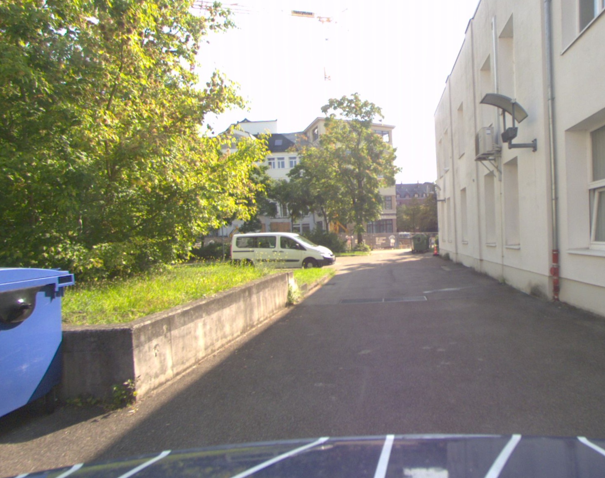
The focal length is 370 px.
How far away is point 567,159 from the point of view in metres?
5.94

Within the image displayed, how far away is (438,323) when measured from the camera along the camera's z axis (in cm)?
665

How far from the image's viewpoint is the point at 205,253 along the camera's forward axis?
3358 centimetres

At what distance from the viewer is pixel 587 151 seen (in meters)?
5.85

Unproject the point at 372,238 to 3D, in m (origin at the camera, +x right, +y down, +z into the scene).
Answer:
(8.53, -0.08, 43.17)

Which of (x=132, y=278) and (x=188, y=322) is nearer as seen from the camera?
(x=188, y=322)

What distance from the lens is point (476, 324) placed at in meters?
6.26

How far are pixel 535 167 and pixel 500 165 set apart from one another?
89.2 inches

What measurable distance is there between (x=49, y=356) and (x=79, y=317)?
60.1 inches

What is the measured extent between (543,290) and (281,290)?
5692mm

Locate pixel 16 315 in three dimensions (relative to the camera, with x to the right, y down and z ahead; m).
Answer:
(-2.14, 0.61, 3.53)

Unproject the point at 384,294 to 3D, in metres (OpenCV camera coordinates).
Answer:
(2.44, 1.59, 10.50)

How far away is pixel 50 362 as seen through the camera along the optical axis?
393 cm

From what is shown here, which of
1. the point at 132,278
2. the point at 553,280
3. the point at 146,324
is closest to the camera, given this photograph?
the point at 146,324

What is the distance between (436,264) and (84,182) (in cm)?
1535

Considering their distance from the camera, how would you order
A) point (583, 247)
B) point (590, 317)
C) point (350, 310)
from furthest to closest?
point (350, 310) → point (583, 247) → point (590, 317)

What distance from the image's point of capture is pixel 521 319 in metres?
6.31

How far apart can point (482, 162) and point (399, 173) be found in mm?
25977

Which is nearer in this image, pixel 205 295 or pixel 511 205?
pixel 205 295

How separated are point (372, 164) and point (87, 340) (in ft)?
110

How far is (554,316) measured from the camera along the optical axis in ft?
20.5

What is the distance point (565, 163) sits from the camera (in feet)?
19.8

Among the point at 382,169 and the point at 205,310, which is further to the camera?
the point at 382,169
